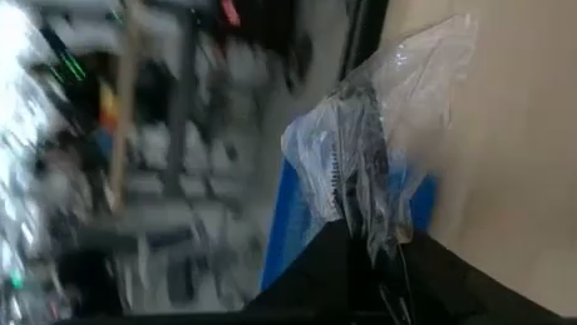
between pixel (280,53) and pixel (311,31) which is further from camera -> pixel (280,53)
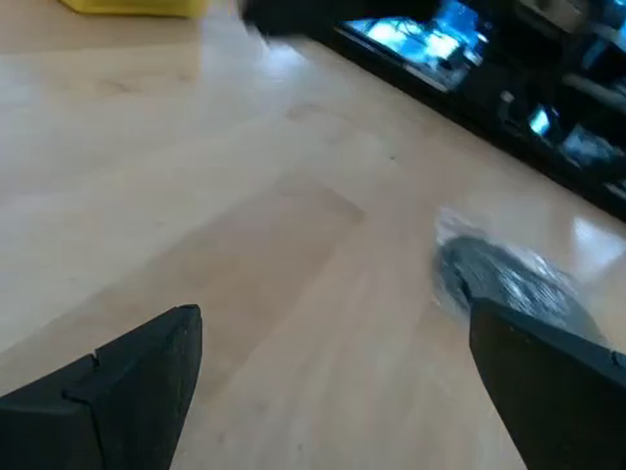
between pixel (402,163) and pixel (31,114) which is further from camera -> pixel (402,163)
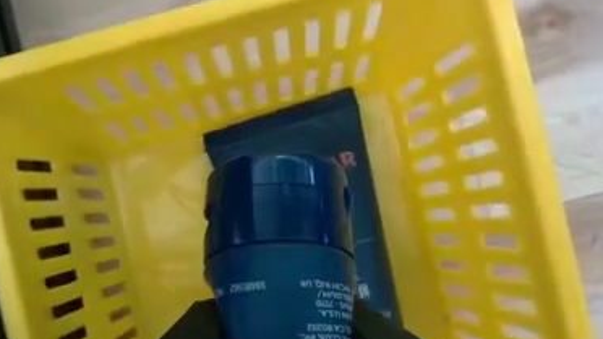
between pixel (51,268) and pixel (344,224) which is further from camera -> pixel (51,268)
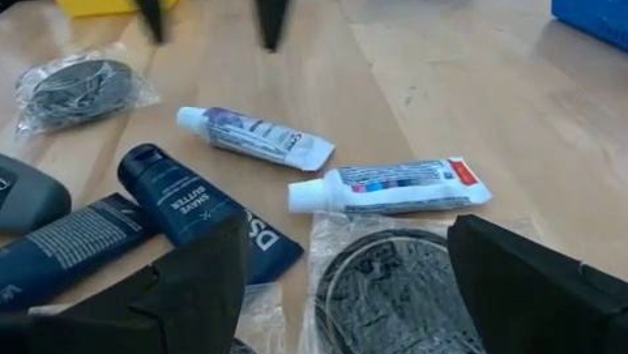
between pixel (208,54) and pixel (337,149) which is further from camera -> pixel (208,54)
